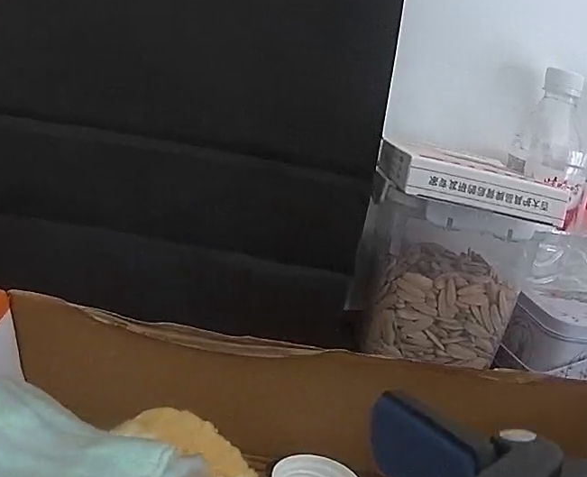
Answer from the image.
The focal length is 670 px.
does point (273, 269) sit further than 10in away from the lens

yep

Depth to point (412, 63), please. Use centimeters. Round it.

It's roughly 52cm from the lens.

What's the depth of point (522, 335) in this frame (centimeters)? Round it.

The camera is 47cm from point (522, 335).

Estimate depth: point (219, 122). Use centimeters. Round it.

I'd estimate 41cm.

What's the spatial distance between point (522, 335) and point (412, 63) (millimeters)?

Best guess: 223mm.

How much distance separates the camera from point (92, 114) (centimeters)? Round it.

I'd estimate 40cm.

